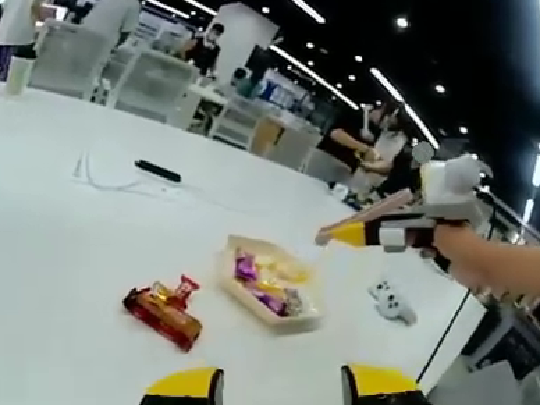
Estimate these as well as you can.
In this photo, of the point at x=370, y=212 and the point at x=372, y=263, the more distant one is the point at x=372, y=263.
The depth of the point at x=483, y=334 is 236.7 cm.
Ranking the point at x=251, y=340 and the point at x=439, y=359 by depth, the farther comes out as the point at x=439, y=359.
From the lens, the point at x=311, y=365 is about 37.0 cm away.
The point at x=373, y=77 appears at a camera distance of 478.9 cm.
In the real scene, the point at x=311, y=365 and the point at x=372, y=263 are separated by 59.8 cm, point to point.
